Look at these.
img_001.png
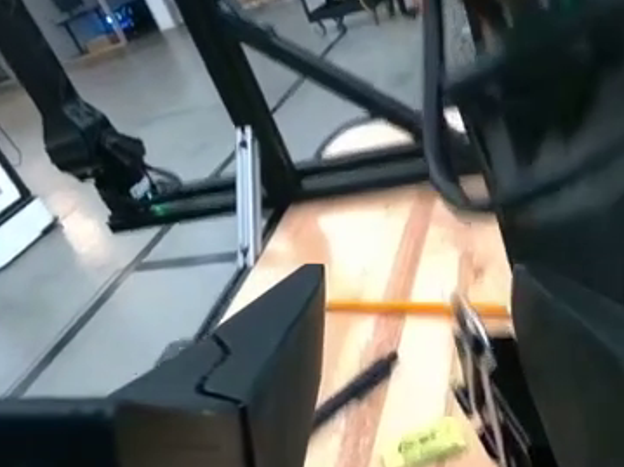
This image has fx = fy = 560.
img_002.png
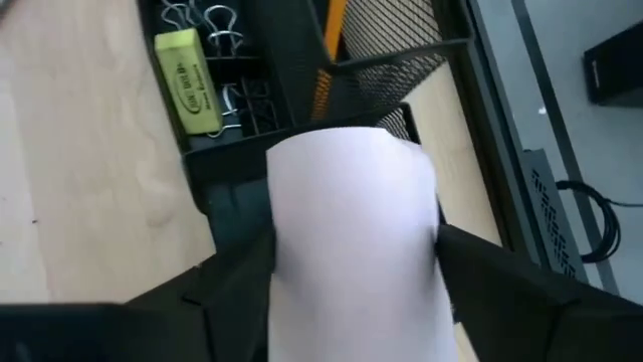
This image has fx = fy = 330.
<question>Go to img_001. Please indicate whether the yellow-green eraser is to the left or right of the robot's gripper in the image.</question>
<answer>right</answer>
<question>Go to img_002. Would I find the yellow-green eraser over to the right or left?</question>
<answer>left</answer>
